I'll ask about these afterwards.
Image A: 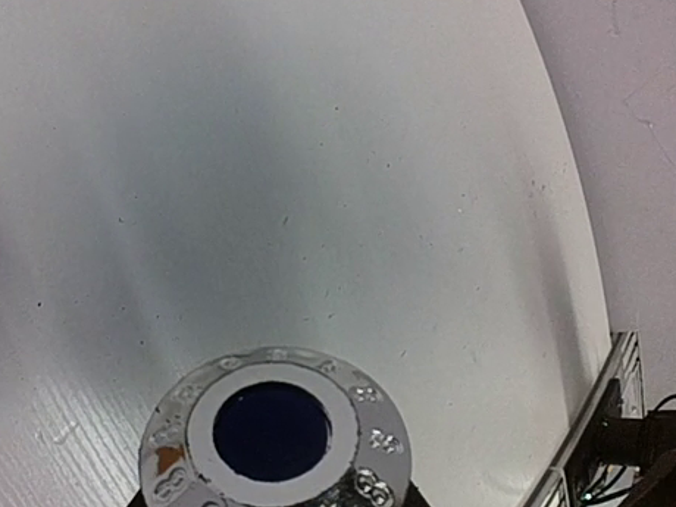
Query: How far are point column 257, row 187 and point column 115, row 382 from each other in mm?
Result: 129 millimetres
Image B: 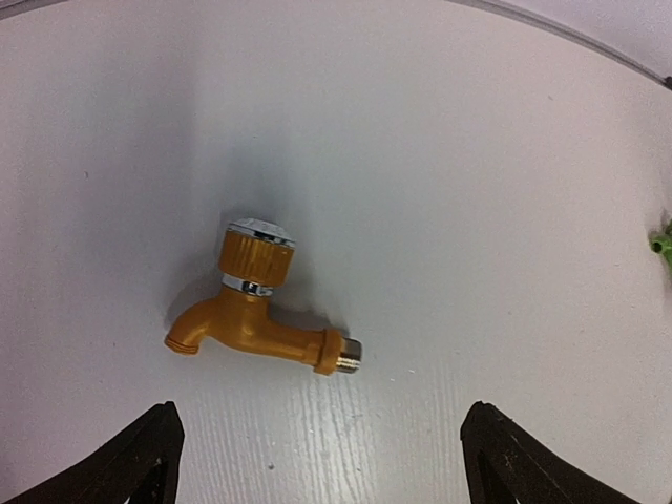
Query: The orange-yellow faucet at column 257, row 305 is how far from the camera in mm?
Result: 187 millimetres
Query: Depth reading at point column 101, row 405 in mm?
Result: 179 millimetres
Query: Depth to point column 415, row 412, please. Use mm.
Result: 219 millimetres
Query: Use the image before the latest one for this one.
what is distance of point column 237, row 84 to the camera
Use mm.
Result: 266 millimetres
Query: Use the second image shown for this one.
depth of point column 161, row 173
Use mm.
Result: 207 millimetres
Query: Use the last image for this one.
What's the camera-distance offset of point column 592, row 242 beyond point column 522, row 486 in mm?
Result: 211 millimetres
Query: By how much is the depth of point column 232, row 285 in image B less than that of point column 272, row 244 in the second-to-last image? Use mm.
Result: 92 millimetres
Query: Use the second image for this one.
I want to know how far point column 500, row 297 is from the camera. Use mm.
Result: 245 millimetres
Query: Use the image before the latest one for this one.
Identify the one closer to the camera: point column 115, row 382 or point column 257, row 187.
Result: Point column 115, row 382
